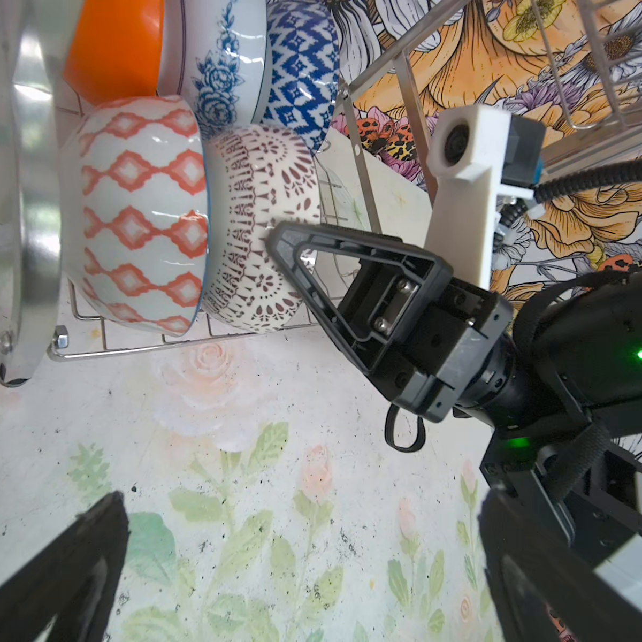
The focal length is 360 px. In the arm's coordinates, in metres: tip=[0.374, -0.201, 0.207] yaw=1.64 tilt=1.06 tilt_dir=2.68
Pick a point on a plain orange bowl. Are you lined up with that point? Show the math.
Plain orange bowl: pixel (113, 61)
Where the gripper would land if lowered vertically: (92, 488)
Gap right in the image ≈ -0.057 m (measured in the arm's xy plane; from this camera angle, the point appears right of the landing spot)
Gap up in the image ≈ 0.188 m
Image right, in the arm's axes = (cos(yaw), sin(yaw)) = (cos(1.64), sin(1.64)) = (-0.069, 0.998)
Image up, in the arm's axes = (-sin(yaw), cos(yaw)) = (-0.998, -0.069)
Move = gap right × image right + gap up × image up = -0.057 × (-0.069, 0.998) + 0.188 × (-0.998, -0.069) = (-0.184, -0.070) m
Goal = tip + move = (0.374, -0.201) + (-0.184, -0.070) = (0.190, -0.271) m
Length of the move = √((-0.184)² + (-0.070)²) = 0.197 m
Lined up (within 0.02 m)? 0.197 ≥ 0.02, so no
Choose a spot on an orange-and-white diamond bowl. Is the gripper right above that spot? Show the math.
Orange-and-white diamond bowl: pixel (131, 163)
Where the gripper would land if lowered vertically: (92, 488)
Gap right in the image ≈ -0.045 m (measured in the arm's xy plane; from this camera angle, the point appears right of the landing spot)
Gap up in the image ≈ 0.114 m
Image right, in the arm's axes = (cos(yaw), sin(yaw)) = (cos(1.64), sin(1.64)) = (-0.069, 0.998)
Image up, in the arm's axes = (-sin(yaw), cos(yaw)) = (-0.998, -0.069)
Move = gap right × image right + gap up × image up = -0.045 × (-0.069, 0.998) + 0.114 × (-0.998, -0.069) = (-0.111, -0.053) m
Goal = tip + move = (0.374, -0.201) + (-0.111, -0.053) = (0.263, -0.254) m
Length of the move = √((-0.111)² + (-0.053)²) = 0.123 m
Lined up (within 0.02 m)? 0.123 ≥ 0.02, so no
